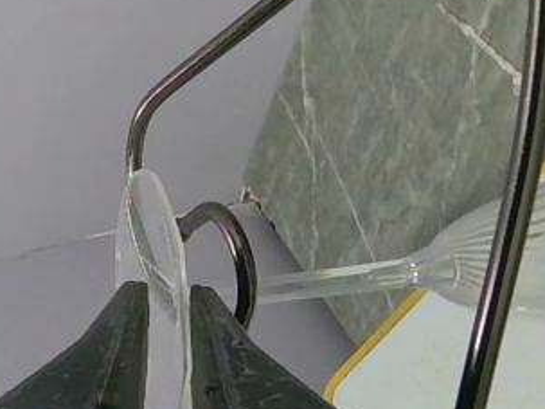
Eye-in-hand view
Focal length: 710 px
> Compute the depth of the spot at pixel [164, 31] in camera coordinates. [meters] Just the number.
0.550
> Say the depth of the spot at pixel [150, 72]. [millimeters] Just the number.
573
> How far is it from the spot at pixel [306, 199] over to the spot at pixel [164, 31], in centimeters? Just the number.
20.7
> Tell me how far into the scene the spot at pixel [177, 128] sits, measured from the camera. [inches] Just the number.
25.2
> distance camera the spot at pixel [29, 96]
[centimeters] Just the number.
52.0
